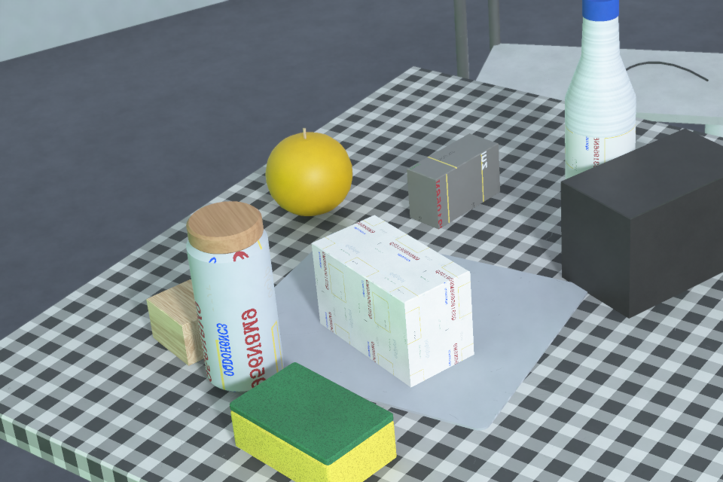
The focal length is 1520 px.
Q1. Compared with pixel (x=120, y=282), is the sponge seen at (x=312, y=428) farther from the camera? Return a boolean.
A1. False

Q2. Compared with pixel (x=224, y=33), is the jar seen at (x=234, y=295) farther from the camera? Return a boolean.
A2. False

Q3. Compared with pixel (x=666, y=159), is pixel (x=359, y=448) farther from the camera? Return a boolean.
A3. False

